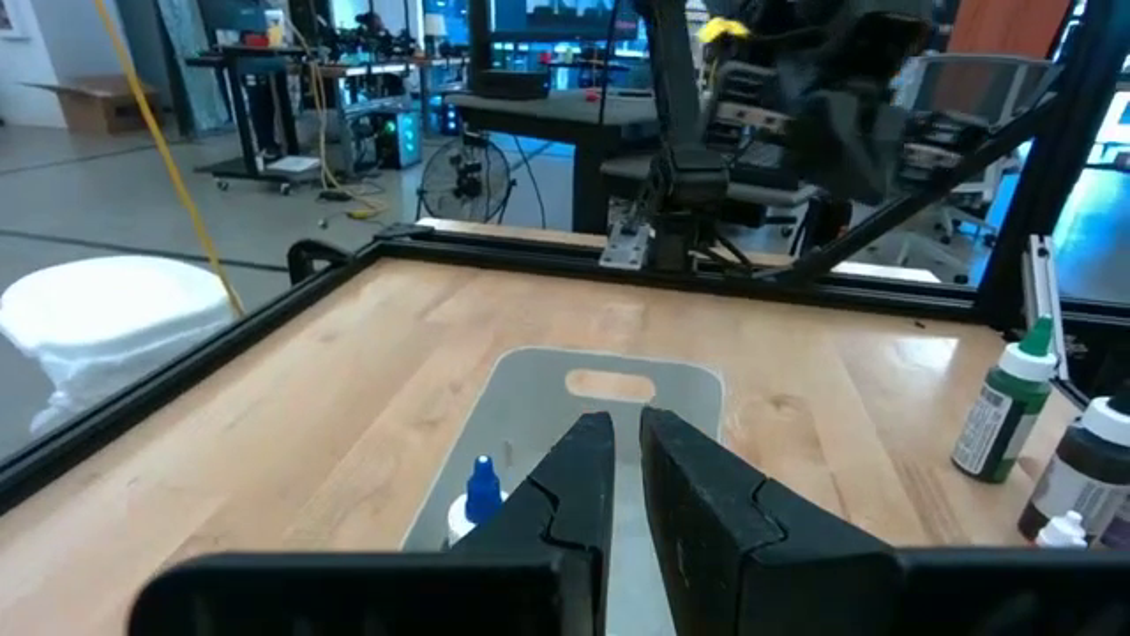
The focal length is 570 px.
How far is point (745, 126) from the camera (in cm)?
38.5
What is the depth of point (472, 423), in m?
0.307
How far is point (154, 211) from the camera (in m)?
3.592
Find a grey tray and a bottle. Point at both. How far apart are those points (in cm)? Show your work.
Grey tray: at (527, 408), depth ≈ 38.0 cm
Bottle: at (1017, 380), depth ≈ 36.1 cm
Gap in the image plane ≈ 31.5 cm
Depth gap = 38.0 − 36.1 = 1.9 cm
Distance = √(gap in the image plane² + depth gap²) = √(31.5² + 1.9²) = 31.6 cm
